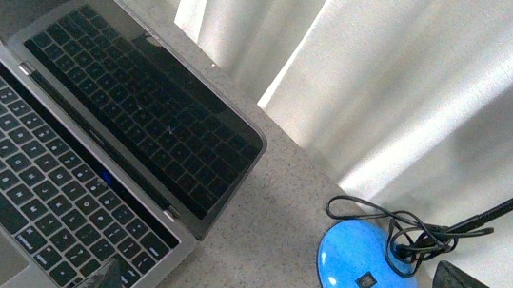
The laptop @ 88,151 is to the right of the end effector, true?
no
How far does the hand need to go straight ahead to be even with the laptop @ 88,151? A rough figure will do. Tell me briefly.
Close to 26 cm.
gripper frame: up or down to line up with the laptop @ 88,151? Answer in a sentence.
It's down in the gripper's frame.
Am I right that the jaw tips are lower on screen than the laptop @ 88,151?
Yes.
